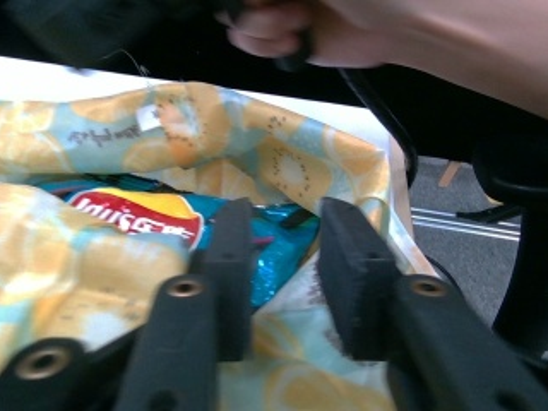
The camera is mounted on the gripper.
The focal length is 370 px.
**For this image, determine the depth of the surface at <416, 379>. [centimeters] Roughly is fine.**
6 centimeters

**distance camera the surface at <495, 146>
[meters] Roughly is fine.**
0.32 meters

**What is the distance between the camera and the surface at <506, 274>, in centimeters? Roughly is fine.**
119 centimeters

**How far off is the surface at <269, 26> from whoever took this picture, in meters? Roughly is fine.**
0.17 meters

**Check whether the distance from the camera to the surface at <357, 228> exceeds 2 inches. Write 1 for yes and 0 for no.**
1

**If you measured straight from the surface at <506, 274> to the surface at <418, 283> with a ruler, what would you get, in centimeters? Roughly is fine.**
133 centimeters

